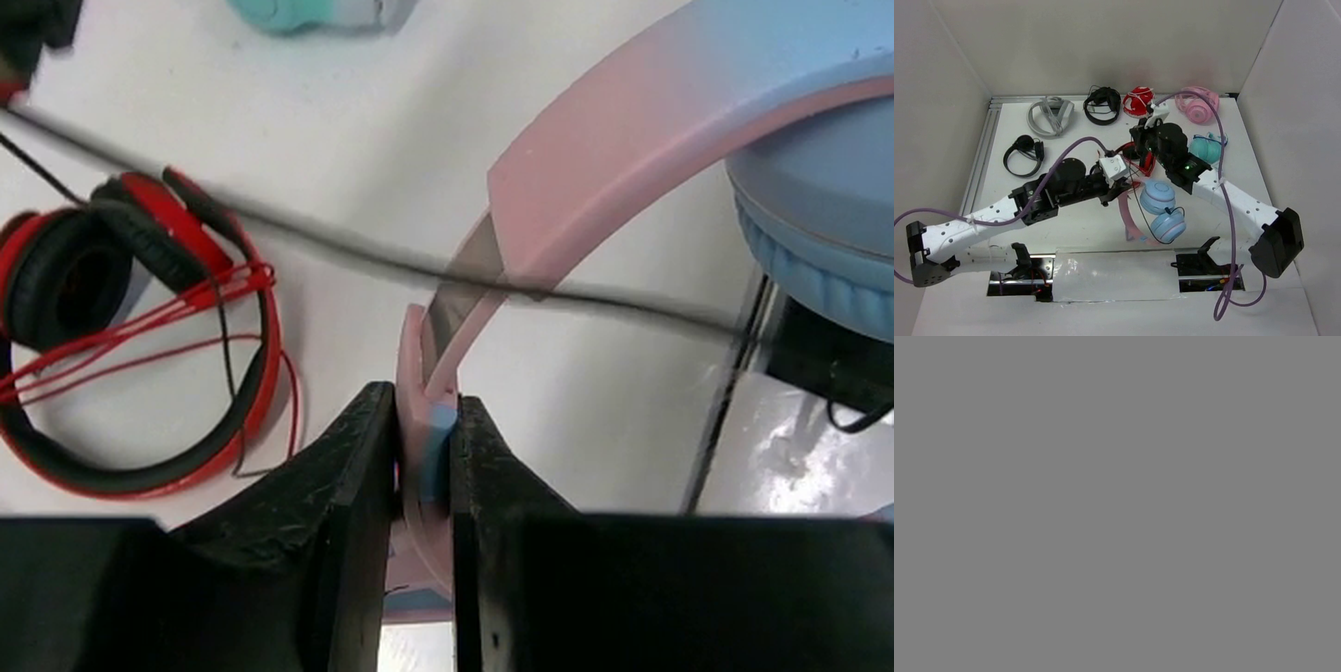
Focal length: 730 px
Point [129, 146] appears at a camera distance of 50.6 centimetres.
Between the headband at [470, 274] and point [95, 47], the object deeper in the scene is point [95, 47].
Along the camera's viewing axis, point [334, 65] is 52.6 centimetres out.
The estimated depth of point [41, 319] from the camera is 39.1 centimetres.
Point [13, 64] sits 13.6 centimetres from the camera.
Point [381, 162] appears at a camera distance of 49.5 centimetres.
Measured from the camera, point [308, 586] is 6.6 centimetres away.
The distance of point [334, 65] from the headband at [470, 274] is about 46.3 centimetres.
